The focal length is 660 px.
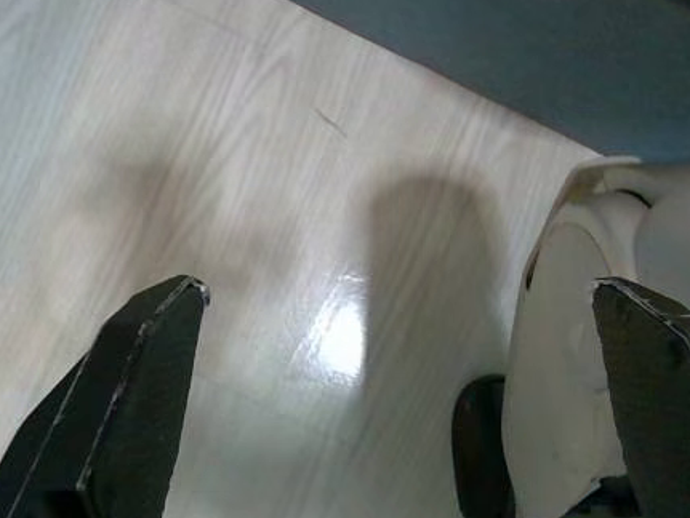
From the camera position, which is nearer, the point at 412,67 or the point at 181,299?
the point at 181,299

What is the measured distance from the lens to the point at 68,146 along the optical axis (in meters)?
0.503

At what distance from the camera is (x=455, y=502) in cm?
52.3

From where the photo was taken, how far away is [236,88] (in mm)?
516

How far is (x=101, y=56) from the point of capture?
508 mm

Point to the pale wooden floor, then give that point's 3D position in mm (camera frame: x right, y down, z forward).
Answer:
[29, 141], at (-244, -92, 501)

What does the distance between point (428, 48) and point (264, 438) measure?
33.0cm

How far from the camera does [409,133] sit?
1.738 ft

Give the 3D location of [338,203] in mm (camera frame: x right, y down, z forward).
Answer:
(-5, -45, 521)

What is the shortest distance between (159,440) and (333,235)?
0.433 m

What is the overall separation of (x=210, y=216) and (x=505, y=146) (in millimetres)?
246

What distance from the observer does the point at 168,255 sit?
1.654 ft

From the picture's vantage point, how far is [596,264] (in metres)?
0.210

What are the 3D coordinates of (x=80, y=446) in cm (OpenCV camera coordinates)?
(-2.9, 2.0, 7.2)

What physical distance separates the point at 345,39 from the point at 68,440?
1.632 feet

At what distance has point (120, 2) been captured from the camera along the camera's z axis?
1.677 ft
